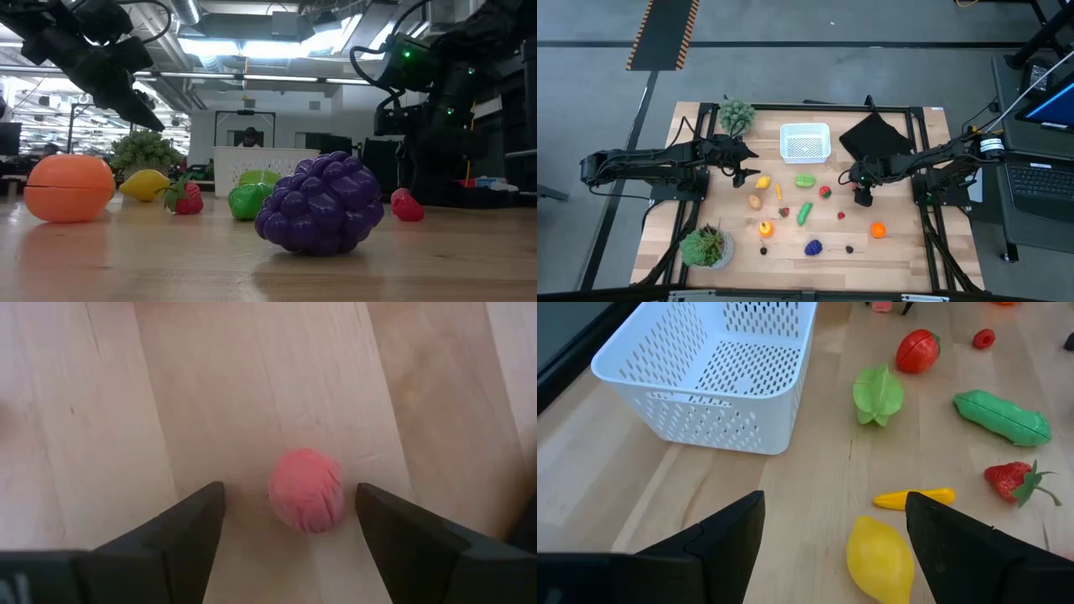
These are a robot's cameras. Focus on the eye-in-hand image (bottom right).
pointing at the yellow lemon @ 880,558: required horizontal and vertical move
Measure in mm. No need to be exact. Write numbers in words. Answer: Thirty-five millimetres to the right and sixty-four millimetres down.
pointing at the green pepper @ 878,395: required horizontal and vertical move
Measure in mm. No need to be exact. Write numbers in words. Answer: Fifty-three millimetres to the right and twenty-three millimetres up.
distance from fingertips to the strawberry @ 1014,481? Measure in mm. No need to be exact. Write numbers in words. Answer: One hundred ninety-three millimetres.
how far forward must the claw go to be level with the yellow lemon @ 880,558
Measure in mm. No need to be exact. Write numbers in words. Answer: Forty-one millimetres.
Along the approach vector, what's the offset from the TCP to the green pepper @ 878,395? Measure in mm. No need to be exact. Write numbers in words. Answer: One hundred fifty-five millimetres.
